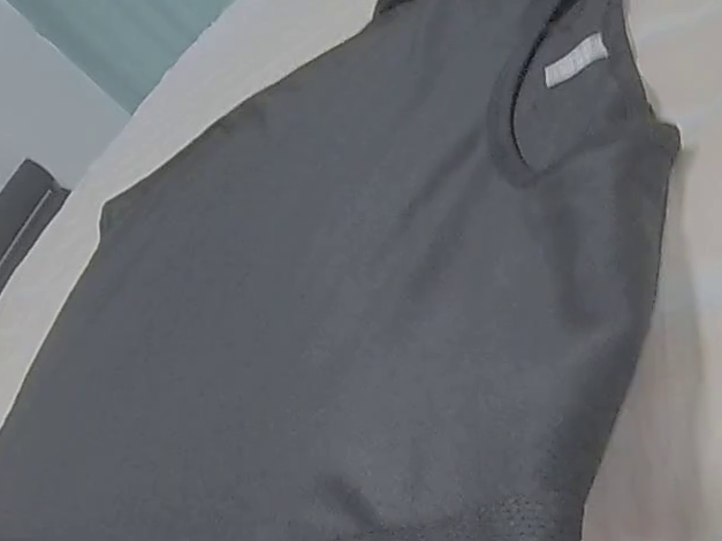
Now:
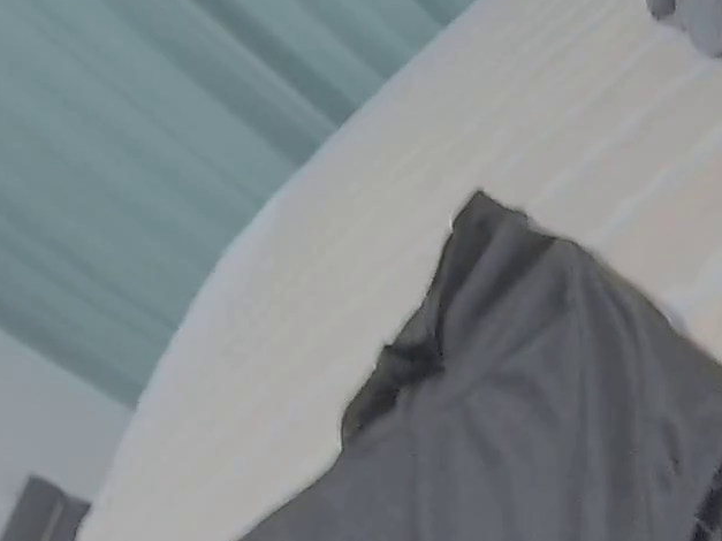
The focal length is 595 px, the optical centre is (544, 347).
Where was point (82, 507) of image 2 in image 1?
[65, 192]
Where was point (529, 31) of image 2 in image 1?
out of view
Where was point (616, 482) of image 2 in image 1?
out of view
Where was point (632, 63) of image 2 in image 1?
out of view
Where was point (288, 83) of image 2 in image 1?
out of view
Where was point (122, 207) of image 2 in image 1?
out of view
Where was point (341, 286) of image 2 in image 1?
out of view
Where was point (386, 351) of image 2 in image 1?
out of view
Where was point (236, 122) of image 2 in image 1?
out of view
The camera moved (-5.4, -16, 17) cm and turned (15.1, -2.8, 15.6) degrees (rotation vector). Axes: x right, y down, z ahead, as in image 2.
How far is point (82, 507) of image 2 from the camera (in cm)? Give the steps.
Match in image 1: (65, 192)
Lens distortion: too large to triangulate
Estimated depth ≈ 190.0 cm
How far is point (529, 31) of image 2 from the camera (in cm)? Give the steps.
Match in image 1: out of view, so can't triangulate
Estimated depth ≈ 61.8 cm
